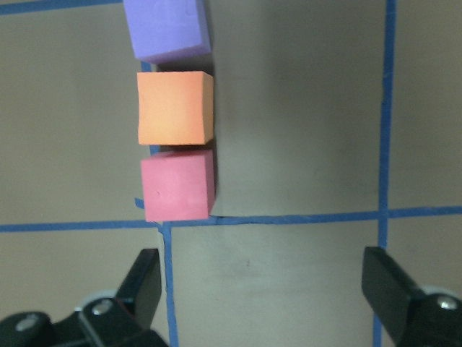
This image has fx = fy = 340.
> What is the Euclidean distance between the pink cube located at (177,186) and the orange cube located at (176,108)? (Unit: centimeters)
About 6.9 centimeters.
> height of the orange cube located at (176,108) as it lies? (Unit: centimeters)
Its top is 6.0 centimeters up.
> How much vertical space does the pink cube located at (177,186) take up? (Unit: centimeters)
Its top is 5.9 centimeters up.
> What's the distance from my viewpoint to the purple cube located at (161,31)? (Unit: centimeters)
Approximately 27.5 centimeters.
